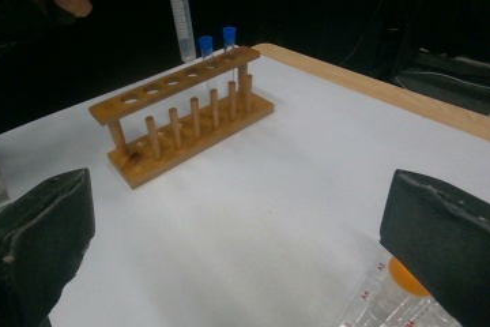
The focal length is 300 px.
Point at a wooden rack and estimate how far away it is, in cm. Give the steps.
Pixel: (146, 157)
Edge pixels: (116, 145), (251, 90)
Span in pixels = sqrt((251 - 116)**2 + (145 - 90)**2) = 146 px
Physical span ~ 19.5 cm
Distance from the camera = focal length * physical span / span in pixels = 300 * 19.5 / 146 = 40.1 cm
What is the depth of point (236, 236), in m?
0.29
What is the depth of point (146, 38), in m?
1.15
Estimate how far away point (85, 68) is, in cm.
112.8
